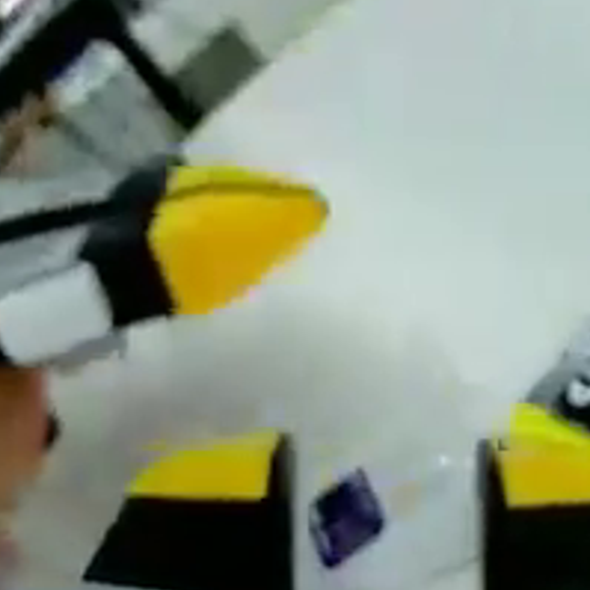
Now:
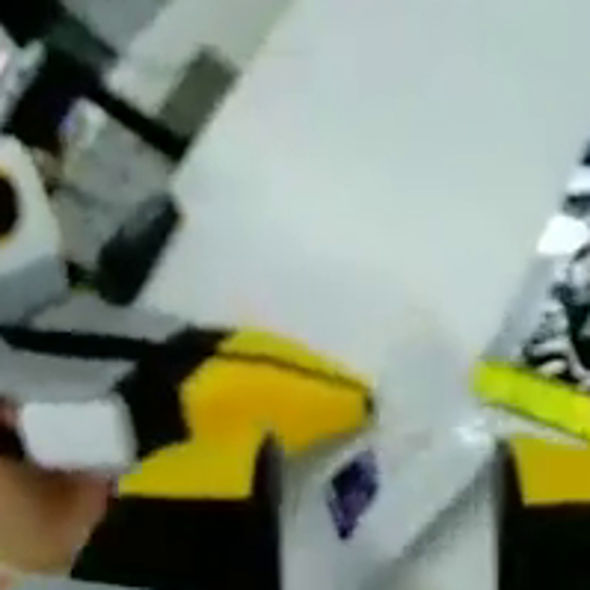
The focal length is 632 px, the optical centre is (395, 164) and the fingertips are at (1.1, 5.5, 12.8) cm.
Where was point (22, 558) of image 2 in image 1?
out of view
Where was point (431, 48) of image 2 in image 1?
[493, 81]
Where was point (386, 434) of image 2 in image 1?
[395, 459]
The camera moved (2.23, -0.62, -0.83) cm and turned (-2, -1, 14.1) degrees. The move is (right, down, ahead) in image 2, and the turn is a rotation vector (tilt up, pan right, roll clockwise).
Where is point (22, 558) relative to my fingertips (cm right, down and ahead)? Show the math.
In image 1: out of view, so can't triangulate
Estimated depth ≈ 18.7 cm
Right of the camera ≈ -15.3 cm
Down from the camera ≈ 16.2 cm
From the fingertips = (right, down, depth) − fingertips = (-15.3, 16.2, 18.7) − (1.1, 5.5, 12.8) = (-16.4, 10.7, 5.9) cm
Between the fingers? no
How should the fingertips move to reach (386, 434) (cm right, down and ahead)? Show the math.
In image 1: (395, 459)
Lens distortion: significant, but it mostly cancels in the depth
With the camera's turn undone = (395, 459) rotated by (2, 1, -14.1) degrees = (474, 423)
Shift in x = 474 − 386 = 88 px
Pixels from centre = 474 − 395 = 79 px
Depth = (focal length × move right − pixels from centre × move ahead) / shift = (632 × 2.23 − 79 × (-0.83)) / 88 = (1409.36 − (-65.57)) / 88 = 1474.93 / 88 = 16.8 cm
Right of the camera ≈ -0.2 cm
Down from the camera ≈ 7.7 cm
From the fingertips = (right, down, depth) − fingertips = (-0.2, 7.7, 16.8) − (1.1, 5.5, 12.8) = (-1.3, 2.2, 4.0) cm
Between the fingers? no
